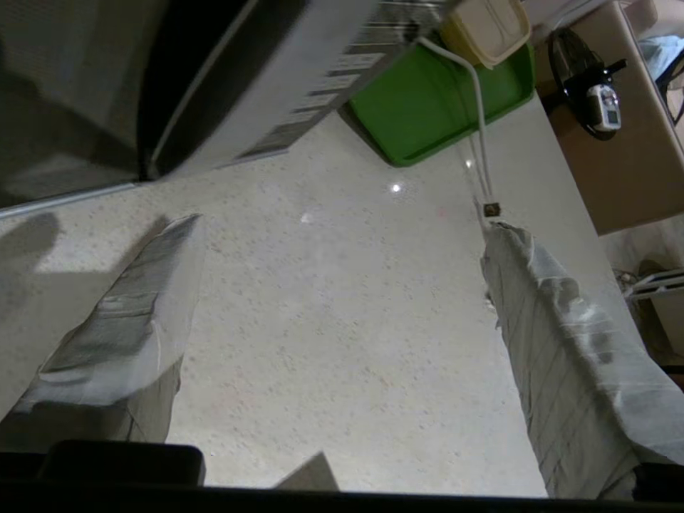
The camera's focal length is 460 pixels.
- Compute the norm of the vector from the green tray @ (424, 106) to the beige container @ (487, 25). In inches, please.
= 6.7
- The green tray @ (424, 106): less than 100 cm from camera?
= yes
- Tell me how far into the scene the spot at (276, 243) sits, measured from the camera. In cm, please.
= 35.6
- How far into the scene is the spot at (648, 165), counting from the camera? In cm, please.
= 163.1
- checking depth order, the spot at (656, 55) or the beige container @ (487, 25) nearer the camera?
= beige container @ (487, 25)
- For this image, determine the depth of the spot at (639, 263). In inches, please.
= 99.7
